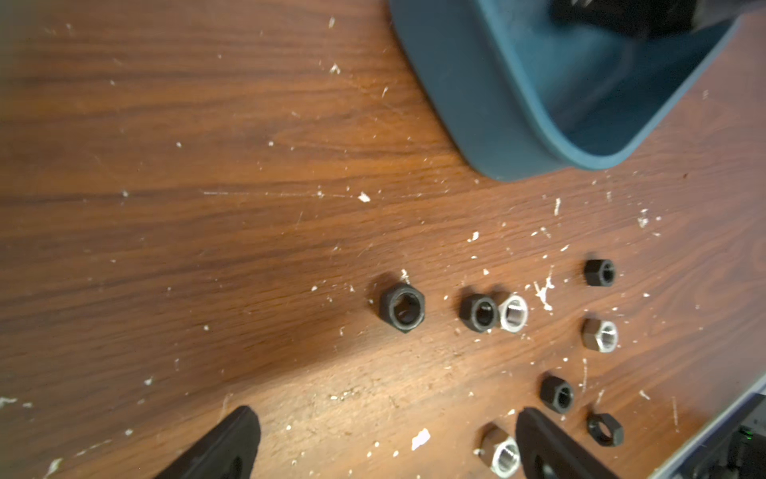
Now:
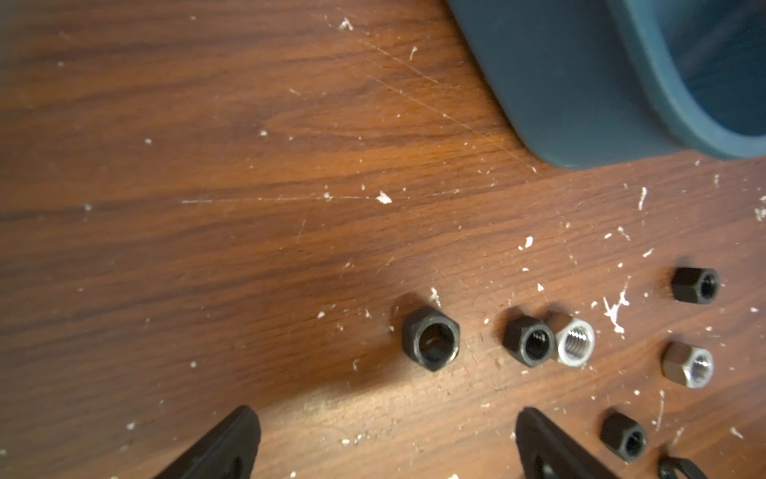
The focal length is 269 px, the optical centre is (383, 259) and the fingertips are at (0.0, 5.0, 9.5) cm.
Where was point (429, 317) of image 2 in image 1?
[401, 288]
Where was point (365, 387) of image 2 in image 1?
[349, 350]
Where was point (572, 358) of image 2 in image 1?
[512, 325]
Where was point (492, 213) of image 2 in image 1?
[446, 213]
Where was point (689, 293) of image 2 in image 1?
[595, 279]
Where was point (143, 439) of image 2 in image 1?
[158, 394]
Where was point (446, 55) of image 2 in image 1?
[408, 95]
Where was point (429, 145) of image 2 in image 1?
[398, 159]
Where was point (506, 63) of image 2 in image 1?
[450, 104]
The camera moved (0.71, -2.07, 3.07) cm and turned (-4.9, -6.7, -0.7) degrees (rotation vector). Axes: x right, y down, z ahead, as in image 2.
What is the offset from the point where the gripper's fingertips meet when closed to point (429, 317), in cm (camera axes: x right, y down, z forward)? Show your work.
Same point in image 1: (401, 288)
Lens distortion: small
Corrected for the turn = (401, 288) rotated by (4.9, 6.7, 0.7) degrees = (433, 266)
Shift in y = 266 − 317 = -51 px
Pixels from centre = 266 − 259 = 7 px
Depth = (focal length × move down − pixels from centre × move ahead) ÷ shift = (269 × (-2.07) − 7 × 3.07) ÷ (-51) = (-556.83 − 21.49) ÷ (-51) = -578.32 ÷ (-51) = 11.3 cm
Right of the camera ≈ 1.9 cm
Down from the camera ≈ 2.2 cm
From the fingertips = (right, down, depth) − fingertips = (1.9, 2.2, 11.3) − (0.0, 5.0, 9.5) = (1.9, -2.8, 1.8) cm
Between the fingers? no
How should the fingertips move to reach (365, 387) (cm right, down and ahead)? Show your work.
Same point in image 1: (349, 350)
Lens distortion: small
Corrected for the turn = (349, 350) rotated by (4.9, 6.7, 0.7) degrees = (380, 324)
Shift in y = 324 − 387 = -63 px
Pixels from centre = 324 − 259 = 65 px
Depth = (focal length × move down − pixels from centre × move ahead) ÷ shift = (269 × (-2.07) − 65 × 3.07) ÷ (-63) = (-556.83 − 199.55) ÷ (-63) = -756.38 ÷ (-63) = 12.0 cm
Right of the camera ≈ -0.8 cm
Down from the camera ≈ 5.3 cm
From the fingertips = (right, down, depth) − fingertips = (-0.8, 5.3, 12.0) − (0.0, 5.0, 9.5) = (-0.8, 0.3, 2.5) cm
Between the fingers? no
